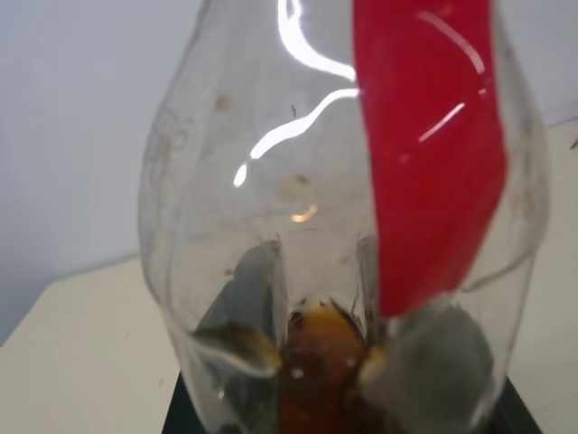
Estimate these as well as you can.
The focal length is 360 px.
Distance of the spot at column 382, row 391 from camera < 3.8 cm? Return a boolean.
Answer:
false
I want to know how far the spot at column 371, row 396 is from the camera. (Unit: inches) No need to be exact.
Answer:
2 in
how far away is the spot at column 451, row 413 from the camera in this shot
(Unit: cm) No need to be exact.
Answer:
5 cm
